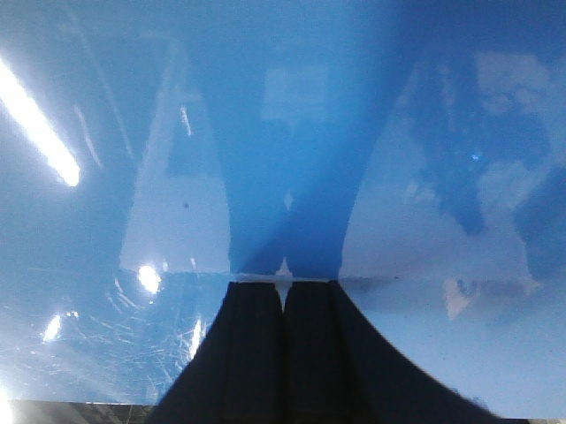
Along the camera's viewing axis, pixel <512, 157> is 8.7 cm out.
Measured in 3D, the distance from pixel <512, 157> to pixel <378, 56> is 3.6 cm.
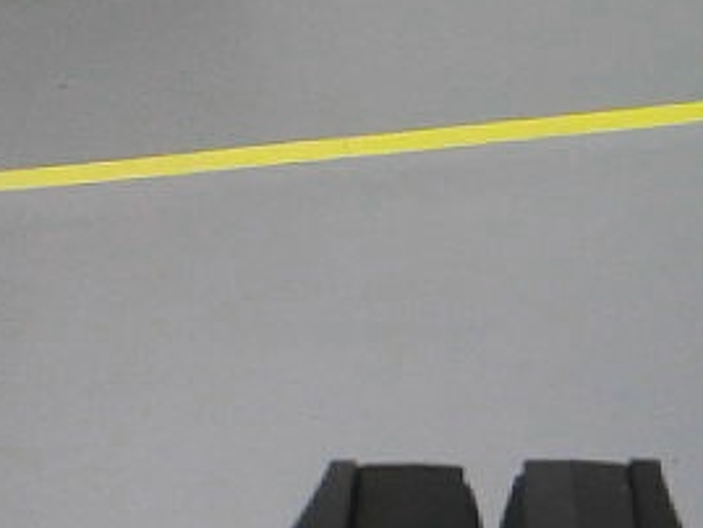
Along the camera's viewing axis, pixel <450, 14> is 216.5 cm out.
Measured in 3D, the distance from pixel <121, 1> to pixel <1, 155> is 50.3 cm.
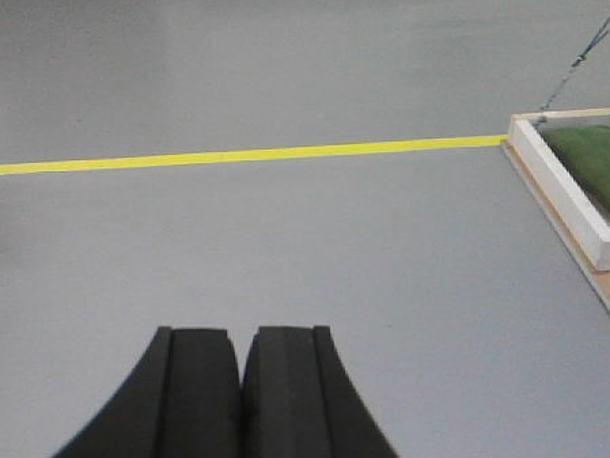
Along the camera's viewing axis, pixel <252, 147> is 189.9 cm out.
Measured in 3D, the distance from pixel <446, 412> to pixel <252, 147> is 97.5 cm.
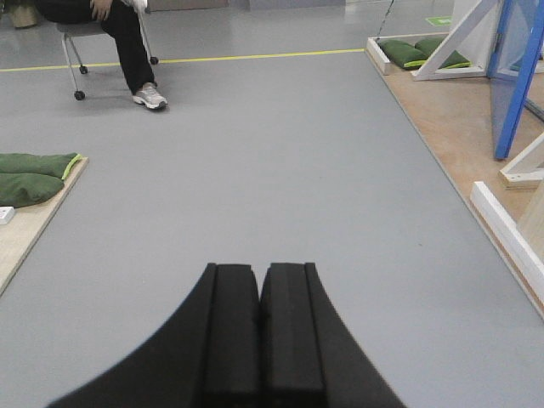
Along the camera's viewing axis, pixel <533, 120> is 200.6 cm out.
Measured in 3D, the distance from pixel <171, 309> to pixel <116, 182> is 80.4 cm.
